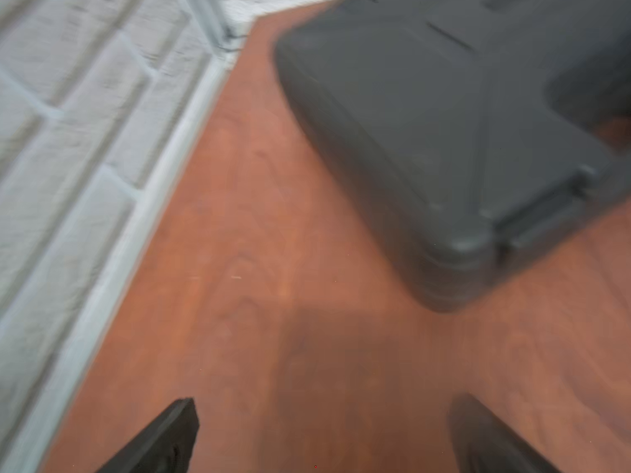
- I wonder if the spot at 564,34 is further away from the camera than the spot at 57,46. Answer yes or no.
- no
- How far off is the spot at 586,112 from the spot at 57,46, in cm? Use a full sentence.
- The vector from the spot at 57,46 to the spot at 586,112 has a length of 37.8 centimetres.
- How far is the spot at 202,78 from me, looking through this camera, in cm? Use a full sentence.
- The distance from the camera to the spot at 202,78 is 38.3 centimetres.
